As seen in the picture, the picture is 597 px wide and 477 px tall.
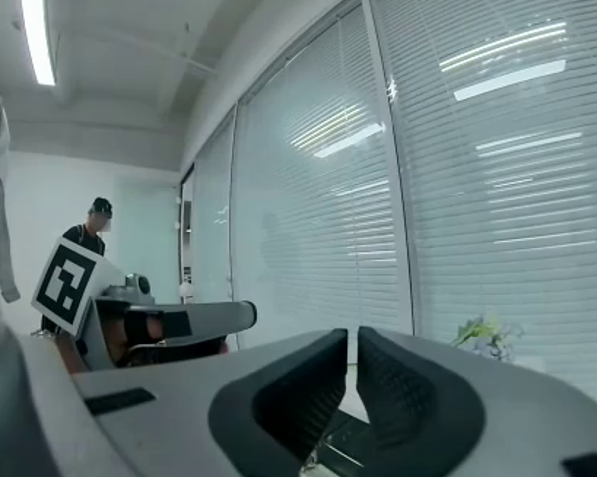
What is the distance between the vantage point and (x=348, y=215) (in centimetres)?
65.4

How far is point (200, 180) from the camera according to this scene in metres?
2.087

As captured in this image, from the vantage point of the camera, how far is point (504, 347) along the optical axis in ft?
0.704

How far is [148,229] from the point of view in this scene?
2849 millimetres

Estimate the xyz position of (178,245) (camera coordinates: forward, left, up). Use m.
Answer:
(3.017, 1.667, -0.115)

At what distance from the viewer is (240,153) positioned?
1.322m

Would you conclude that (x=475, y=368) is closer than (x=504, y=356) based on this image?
Yes

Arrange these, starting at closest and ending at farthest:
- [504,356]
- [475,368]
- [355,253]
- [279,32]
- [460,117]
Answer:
[475,368] < [504,356] < [460,117] < [355,253] < [279,32]

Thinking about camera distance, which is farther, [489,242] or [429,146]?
[429,146]

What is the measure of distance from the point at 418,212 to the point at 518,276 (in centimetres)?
27.2

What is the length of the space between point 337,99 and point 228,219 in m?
0.994

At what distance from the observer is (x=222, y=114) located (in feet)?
5.382

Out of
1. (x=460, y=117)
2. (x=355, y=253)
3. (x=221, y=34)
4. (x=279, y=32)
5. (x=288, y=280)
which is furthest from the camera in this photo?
(x=221, y=34)

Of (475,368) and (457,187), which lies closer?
(475,368)

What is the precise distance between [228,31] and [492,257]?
9.226 ft

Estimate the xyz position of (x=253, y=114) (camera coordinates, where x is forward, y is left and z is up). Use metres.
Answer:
(1.233, 0.299, 0.737)

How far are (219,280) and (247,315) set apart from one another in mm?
1453

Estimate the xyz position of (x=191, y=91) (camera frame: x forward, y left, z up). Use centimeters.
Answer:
(260.7, 154.4, 193.9)

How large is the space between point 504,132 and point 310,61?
2.897 feet

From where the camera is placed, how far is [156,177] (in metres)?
2.887

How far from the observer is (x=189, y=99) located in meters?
2.766

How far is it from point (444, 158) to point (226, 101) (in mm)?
1771

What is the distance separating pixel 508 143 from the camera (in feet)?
0.984
